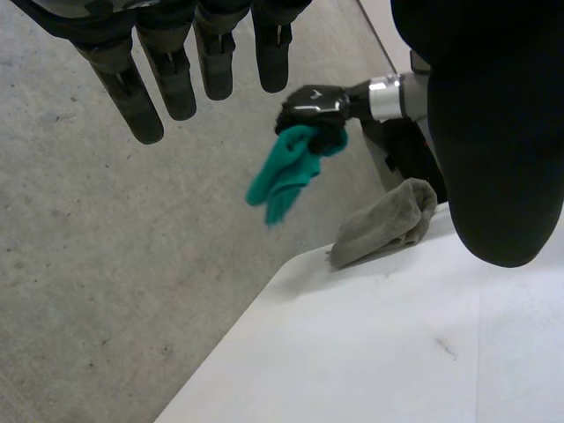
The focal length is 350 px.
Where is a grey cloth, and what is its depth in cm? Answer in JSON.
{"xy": [394, 222], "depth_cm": 62.2}
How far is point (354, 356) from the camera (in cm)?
45.5
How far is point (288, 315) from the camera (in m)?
0.68
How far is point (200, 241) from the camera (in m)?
0.82
